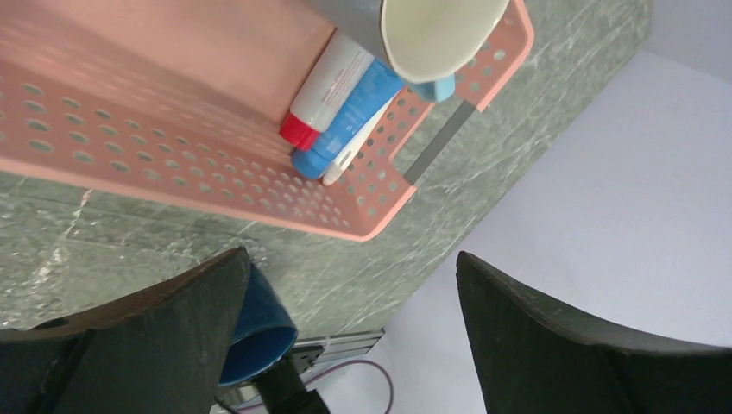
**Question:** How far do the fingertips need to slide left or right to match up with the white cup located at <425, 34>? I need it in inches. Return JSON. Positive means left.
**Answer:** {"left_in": -1.5}

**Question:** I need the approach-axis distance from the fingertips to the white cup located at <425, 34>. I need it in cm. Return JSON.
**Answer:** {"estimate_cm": 12.8}

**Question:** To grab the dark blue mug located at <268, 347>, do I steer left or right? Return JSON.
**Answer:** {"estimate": "left"}

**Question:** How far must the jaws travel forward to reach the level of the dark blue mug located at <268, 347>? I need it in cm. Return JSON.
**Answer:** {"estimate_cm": 4.6}

